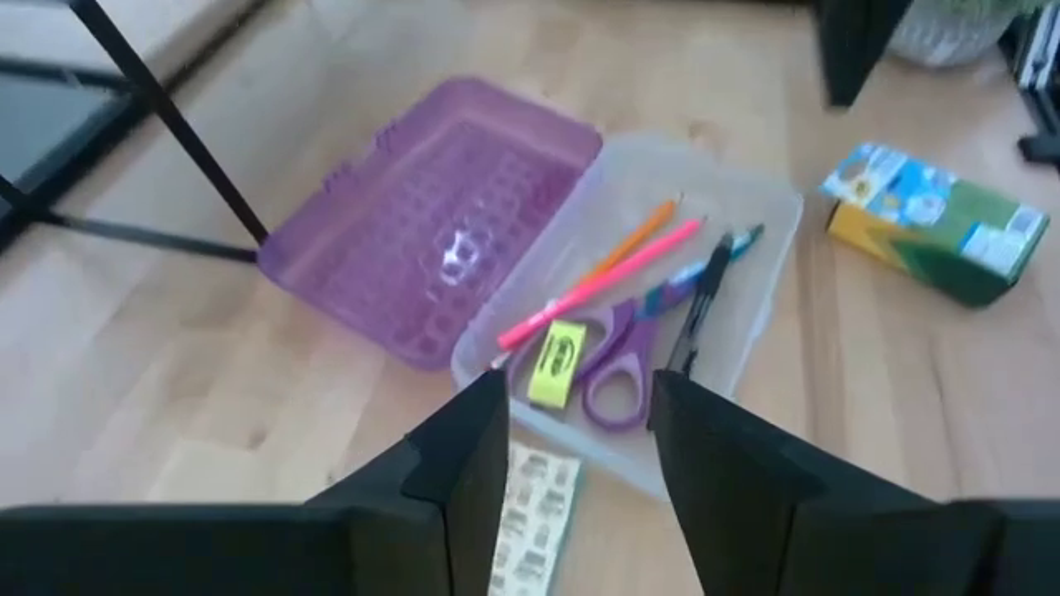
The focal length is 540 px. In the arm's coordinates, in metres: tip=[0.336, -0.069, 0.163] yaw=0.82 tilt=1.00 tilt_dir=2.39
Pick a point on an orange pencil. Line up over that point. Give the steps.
Orange pencil: pixel (635, 239)
Where the gripper would land: (558, 565)
Offset right in the image ~ 0.054 m
Offset up in the image ~ 0.193 m
Image right, in the arm's axes = (cos(yaw), sin(yaw)) = (cos(0.82), sin(0.82)) = (0.682, 0.731)
Image up, in the arm's axes = (-sin(yaw), cos(yaw)) = (-0.731, 0.682)
Move = offset right * image right + offset up * image up = 0.054 * (0.682, 0.731) + 0.193 * (-0.731, 0.682) = (-0.104, 0.171) m
Target = tip + move = (0.336, -0.069) + (-0.104, 0.171) = (0.232, 0.102) m
Length of the move = sqrt((-0.104)**2 + 0.171**2) = 0.200 m
Already lined up (within 0.02 m)? 0.200 >= 0.02, so no
